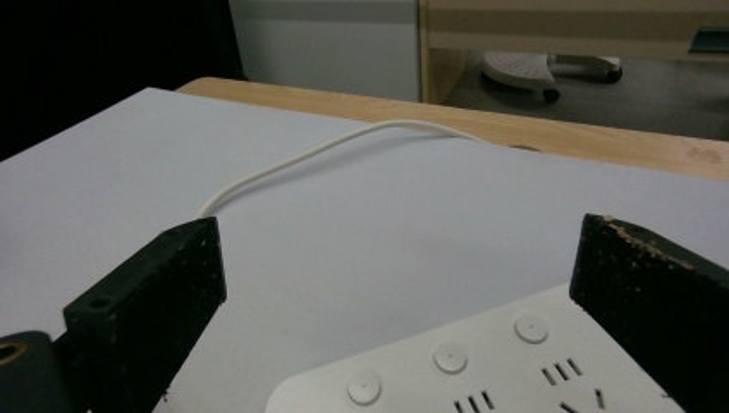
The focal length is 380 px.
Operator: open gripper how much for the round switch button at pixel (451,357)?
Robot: 0.6 inches
